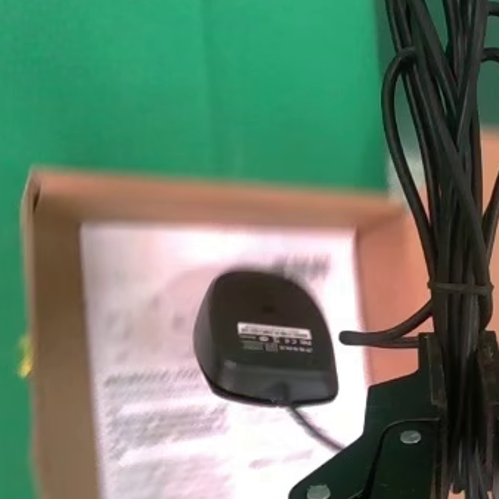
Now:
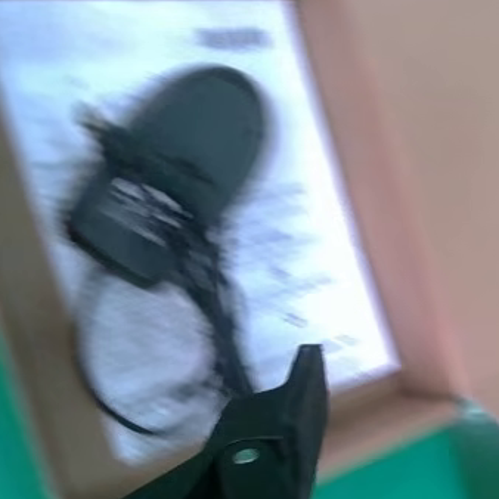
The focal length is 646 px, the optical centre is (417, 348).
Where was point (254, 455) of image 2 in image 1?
on the gripper
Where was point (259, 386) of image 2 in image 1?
out of view
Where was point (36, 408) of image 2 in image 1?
out of view
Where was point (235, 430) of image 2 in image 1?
on the gripper
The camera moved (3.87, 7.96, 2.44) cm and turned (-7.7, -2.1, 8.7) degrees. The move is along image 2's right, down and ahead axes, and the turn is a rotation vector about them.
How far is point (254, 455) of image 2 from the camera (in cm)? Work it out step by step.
In image 1: it moves with the camera, so can't triangulate
Depth by eye ≈ 11.1 cm
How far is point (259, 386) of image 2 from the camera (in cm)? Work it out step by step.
In image 1: out of view, so can't triangulate
Depth by eye ≈ 32.3 cm
